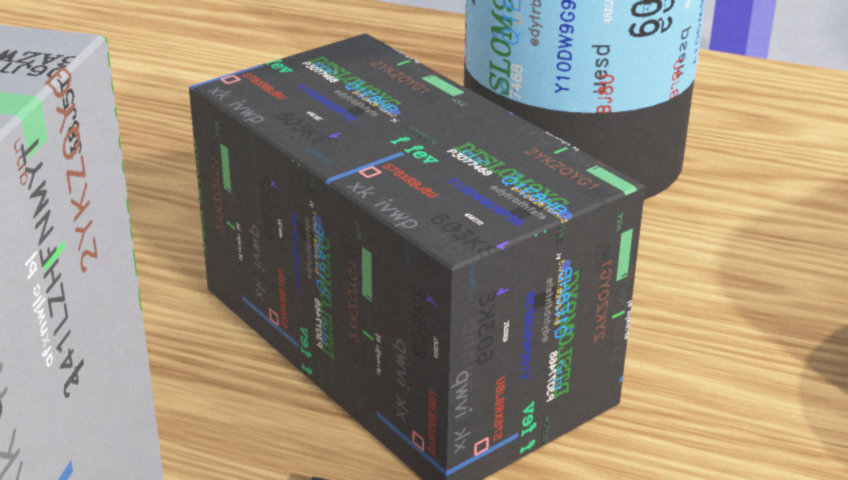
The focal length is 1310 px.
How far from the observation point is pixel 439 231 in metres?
0.329

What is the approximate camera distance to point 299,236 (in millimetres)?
373

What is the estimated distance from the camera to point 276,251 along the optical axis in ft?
1.271

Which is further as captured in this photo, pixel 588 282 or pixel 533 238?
pixel 588 282

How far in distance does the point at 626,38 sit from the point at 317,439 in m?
0.178

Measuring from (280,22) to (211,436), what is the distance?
0.300 metres

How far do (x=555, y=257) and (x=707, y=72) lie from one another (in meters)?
0.277

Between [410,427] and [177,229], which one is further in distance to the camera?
[177,229]

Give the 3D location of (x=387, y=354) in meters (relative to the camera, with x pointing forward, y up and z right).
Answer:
(0.354, -0.031, -0.010)

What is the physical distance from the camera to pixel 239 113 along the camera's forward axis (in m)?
0.382

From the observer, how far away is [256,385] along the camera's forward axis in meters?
0.397

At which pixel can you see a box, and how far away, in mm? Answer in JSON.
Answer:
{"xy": [417, 251], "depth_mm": 325}

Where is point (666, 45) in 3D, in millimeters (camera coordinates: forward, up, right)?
(460, 68, 85)

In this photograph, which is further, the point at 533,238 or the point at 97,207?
the point at 533,238

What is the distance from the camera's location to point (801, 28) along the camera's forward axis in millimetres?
2407

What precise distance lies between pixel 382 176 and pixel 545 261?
0.050m

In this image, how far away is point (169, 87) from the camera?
56.9 cm

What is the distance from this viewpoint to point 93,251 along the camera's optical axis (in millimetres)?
215
